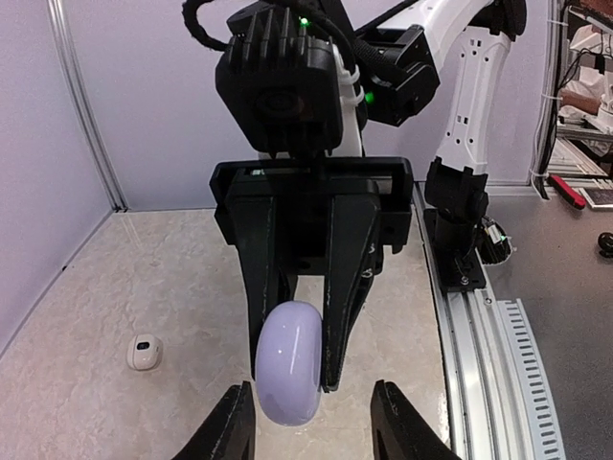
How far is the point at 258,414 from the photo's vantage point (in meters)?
0.335

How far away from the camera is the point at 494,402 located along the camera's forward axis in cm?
30.2

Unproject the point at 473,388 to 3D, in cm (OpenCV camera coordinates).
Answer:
(18.7, 17.8, 32.3)

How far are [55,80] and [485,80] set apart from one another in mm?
829

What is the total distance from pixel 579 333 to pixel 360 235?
16.78 inches

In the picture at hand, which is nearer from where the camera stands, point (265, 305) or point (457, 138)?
point (265, 305)

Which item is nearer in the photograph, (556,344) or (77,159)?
(556,344)

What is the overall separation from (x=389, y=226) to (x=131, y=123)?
727 mm

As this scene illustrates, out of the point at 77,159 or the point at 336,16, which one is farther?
the point at 77,159

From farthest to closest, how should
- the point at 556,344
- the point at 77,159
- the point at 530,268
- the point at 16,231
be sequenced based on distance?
the point at 77,159, the point at 16,231, the point at 530,268, the point at 556,344

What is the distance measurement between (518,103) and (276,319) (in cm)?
67.8

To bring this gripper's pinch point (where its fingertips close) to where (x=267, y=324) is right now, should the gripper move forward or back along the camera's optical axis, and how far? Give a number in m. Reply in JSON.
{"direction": "forward", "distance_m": 0.020}

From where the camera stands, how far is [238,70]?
0.087m

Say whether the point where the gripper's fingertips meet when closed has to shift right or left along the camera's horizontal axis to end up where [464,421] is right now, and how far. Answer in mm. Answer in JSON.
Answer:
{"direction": "right", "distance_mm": 166}

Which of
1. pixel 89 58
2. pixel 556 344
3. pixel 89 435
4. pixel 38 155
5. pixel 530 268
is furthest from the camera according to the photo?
pixel 89 58

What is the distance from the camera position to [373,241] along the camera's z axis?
13.9 centimetres

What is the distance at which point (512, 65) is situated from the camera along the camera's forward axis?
0.511 metres

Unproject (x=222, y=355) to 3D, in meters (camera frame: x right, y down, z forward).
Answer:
(-0.109, 0.160, 0.406)

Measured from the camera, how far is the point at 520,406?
28.8 centimetres

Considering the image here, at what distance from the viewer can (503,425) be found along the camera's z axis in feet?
0.909

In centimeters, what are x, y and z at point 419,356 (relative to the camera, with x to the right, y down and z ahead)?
(13.4, 15.0, 37.3)

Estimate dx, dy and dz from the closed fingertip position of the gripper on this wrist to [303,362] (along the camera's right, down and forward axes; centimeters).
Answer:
(-0.3, -0.7, 1.2)

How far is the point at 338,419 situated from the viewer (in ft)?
1.059

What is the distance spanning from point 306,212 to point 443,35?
21.5cm

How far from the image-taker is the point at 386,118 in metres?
0.234

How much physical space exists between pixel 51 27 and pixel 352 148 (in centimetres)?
81.5

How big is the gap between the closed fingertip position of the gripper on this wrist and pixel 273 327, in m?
0.028
